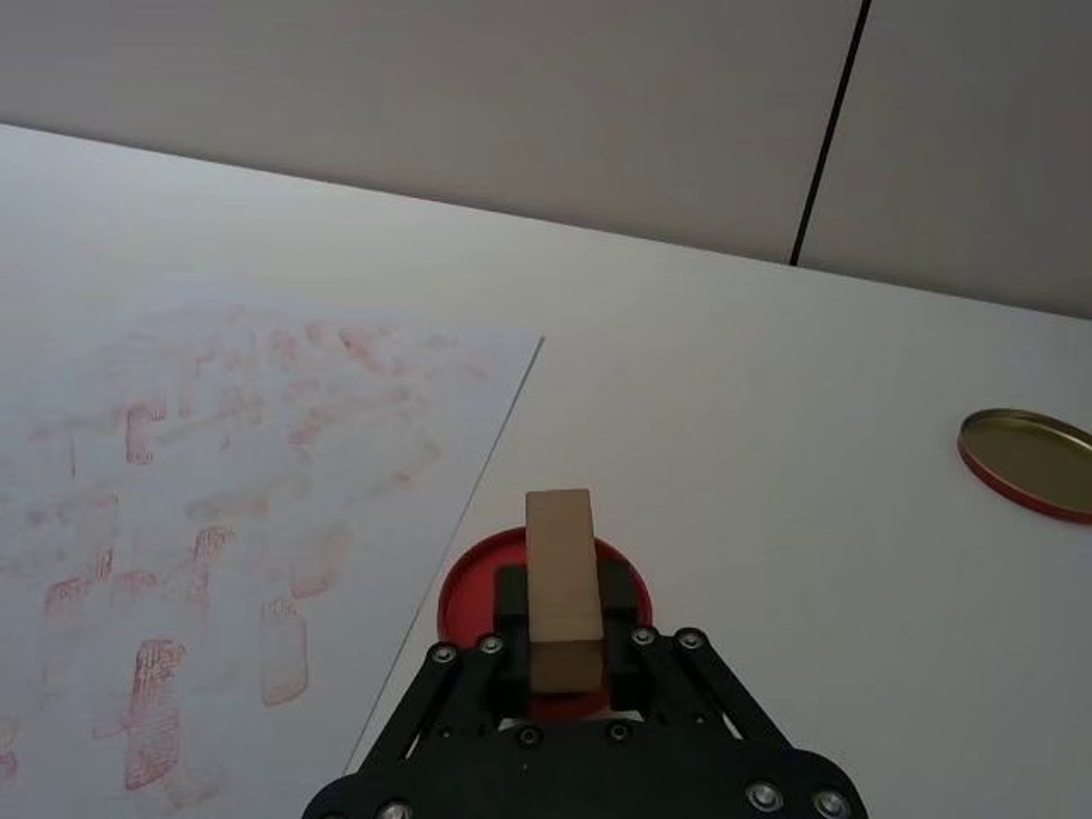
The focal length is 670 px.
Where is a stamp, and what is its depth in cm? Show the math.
Pixel: (565, 582)
Opposite edges: (559, 491), (568, 694)
Span in the image = √((568 - 559)² + (694 - 491)²) = 203 px
Actual span ≈ 4.9 cm
Depth = focal length · actual span / span in the image = 670 · 4.9 / 203 = 16.2 cm
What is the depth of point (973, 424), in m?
0.294
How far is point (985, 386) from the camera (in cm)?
32.8
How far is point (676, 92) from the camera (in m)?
0.429
